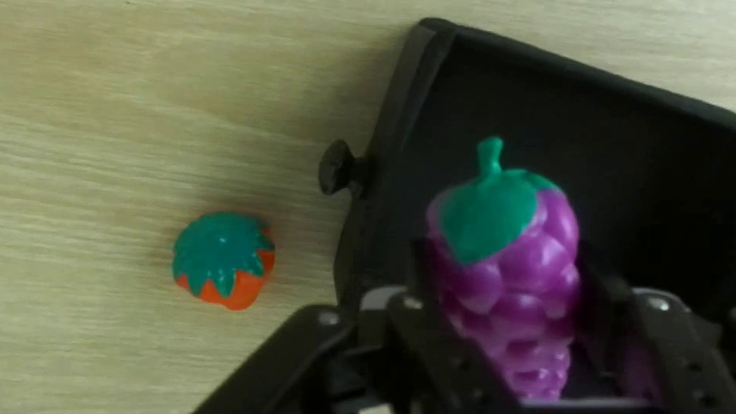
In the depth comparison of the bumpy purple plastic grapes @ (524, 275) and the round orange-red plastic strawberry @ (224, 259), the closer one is the bumpy purple plastic grapes.
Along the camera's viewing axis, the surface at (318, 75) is 25cm out.
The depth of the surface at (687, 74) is 26cm.
